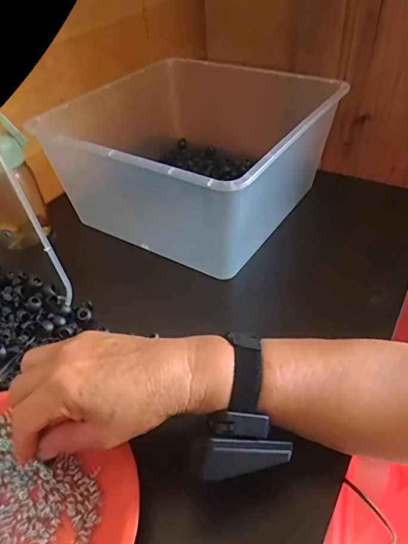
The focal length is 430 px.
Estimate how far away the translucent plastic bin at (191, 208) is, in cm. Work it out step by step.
Edge pixels: (26, 124), (332, 124)
True size ≈ 40.1 cm
Apparent size = 332 - 26 = 306 px
Distance = focal length × true size / apparent size = 430 × 40.1 / 306 = 56.3 cm
